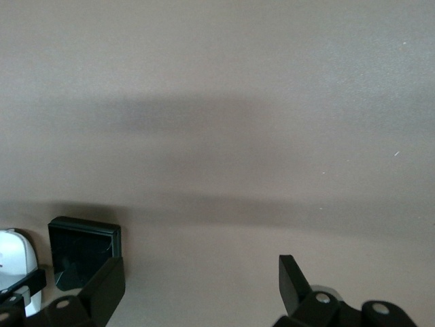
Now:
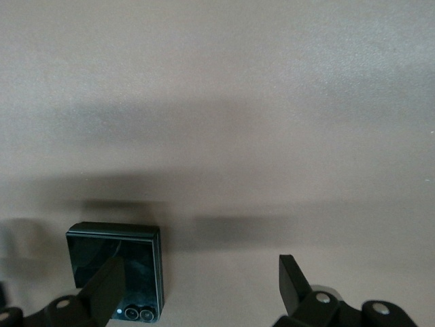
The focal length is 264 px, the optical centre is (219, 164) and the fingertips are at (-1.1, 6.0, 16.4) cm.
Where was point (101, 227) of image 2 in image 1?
[75, 221]
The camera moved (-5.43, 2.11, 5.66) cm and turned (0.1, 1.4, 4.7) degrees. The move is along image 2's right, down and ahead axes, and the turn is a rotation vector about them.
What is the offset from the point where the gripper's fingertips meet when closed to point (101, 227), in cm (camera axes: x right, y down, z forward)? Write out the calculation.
Match in image 1: (75, 221)
Lens distortion: small
With the camera's turn undone = (75, 221) rotated by (-0.1, -1.4, -4.7) degrees = (72, 234)
Disparity in x = 72 - 101 = -29 px
Pixels from centre = 72 - 219 = -147 px
Depth = (focal length × move right - pixels from centre × move ahead) / disparity = (264 × (-5.43) - (-147) × 5.66) / (-29) = (-1433.52 - (-832.02)) / (-29) = -601.5 / (-29) = 20.7 cm
Right of the camera = (x - centre x) × depth / focal length = (101 - 219) × 20.7 / 264 = -9.3 cm
Down from the camera = (y - centre y) × depth / focal length = (227 - 164) × 20.7 / 264 = 4.9 cm
Offset = (right, down, depth) - fingertips = (-9.3, 4.9, 20.7) - (-1.1, 6.0, 16.4) = (-8.2, -1.1, 4.3) cm
If I closed now, would that point be between the fingertips? no
